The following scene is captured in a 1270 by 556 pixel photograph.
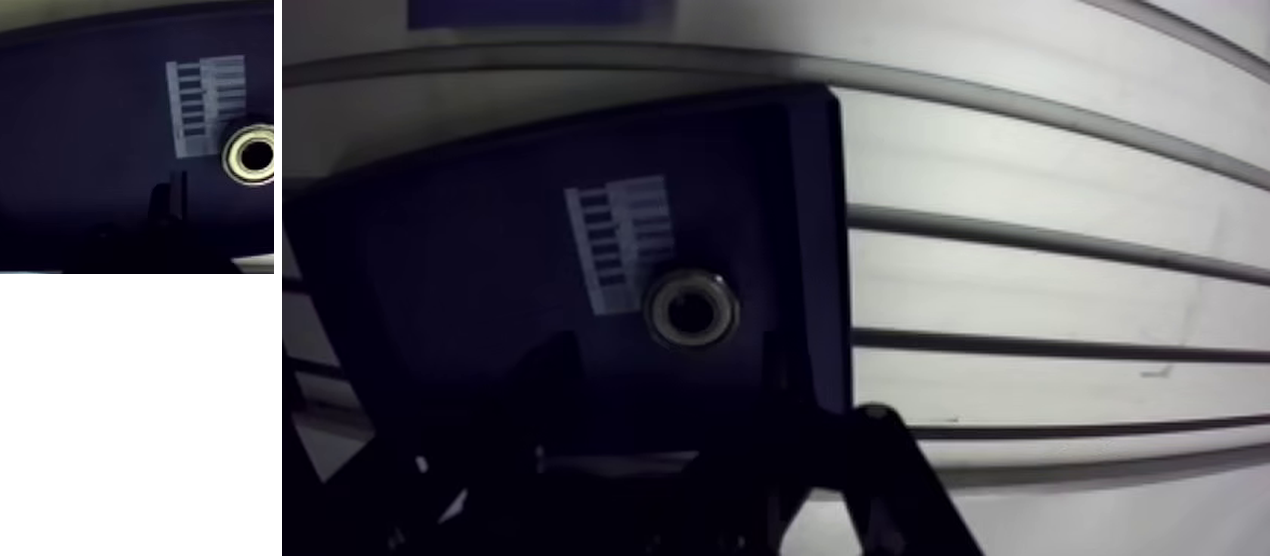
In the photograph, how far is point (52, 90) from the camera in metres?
0.198

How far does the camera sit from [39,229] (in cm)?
23.3

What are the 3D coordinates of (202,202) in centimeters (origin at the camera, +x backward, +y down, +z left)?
(-21.7, 3.5, -3.5)

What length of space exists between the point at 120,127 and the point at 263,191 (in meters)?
0.083

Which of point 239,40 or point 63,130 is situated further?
point 63,130

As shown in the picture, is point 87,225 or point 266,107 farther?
point 87,225

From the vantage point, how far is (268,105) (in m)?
0.190

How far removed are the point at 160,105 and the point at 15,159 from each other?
0.084 metres

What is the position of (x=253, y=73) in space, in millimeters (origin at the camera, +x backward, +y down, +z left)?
(-184, -29, -53)

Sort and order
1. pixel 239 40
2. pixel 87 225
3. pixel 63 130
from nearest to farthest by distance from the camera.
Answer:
1. pixel 239 40
2. pixel 63 130
3. pixel 87 225

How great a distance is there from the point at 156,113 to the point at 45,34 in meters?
0.065

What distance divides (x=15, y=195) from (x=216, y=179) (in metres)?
0.112

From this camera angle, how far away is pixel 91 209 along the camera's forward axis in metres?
0.226

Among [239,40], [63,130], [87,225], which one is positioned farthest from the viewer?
[87,225]

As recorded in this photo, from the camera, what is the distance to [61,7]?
0.601ft

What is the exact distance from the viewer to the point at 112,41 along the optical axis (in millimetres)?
184

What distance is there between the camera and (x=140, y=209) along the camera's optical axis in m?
0.223

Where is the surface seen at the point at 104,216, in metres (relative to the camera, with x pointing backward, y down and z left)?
(-0.227, 0.044, 0.019)

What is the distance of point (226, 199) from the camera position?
0.215 m

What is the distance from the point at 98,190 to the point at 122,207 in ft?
0.053

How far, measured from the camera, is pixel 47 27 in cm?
17.7

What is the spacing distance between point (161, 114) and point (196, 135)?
0.020 metres

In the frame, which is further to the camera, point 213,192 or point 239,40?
point 213,192
